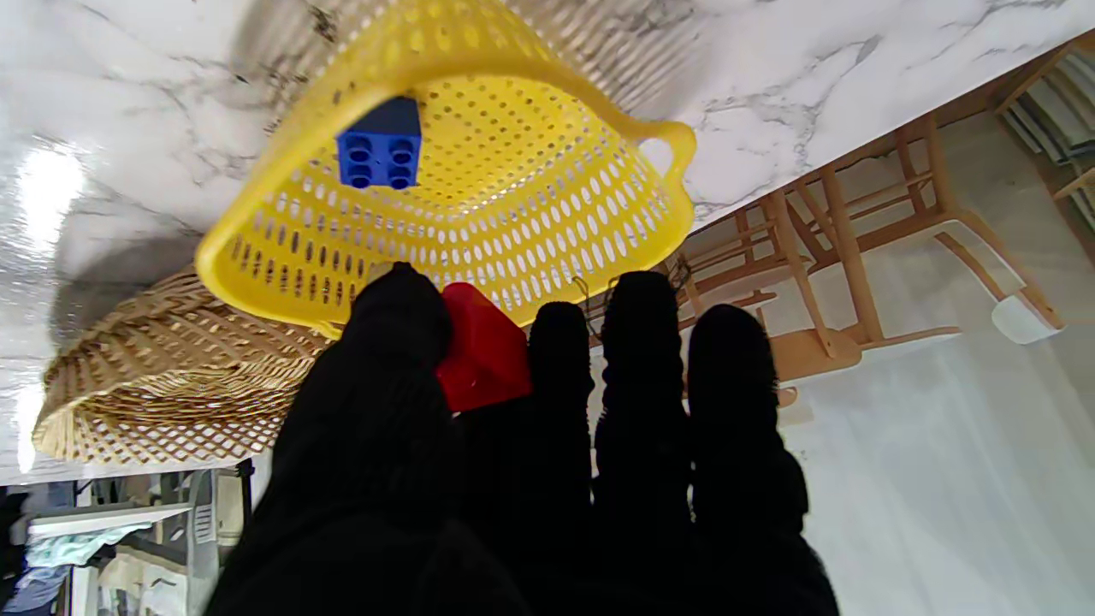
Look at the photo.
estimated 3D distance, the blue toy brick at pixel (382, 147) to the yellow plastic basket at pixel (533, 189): 9 cm.
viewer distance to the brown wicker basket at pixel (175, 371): 23 cm.
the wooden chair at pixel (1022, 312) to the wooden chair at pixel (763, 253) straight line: 26 cm.
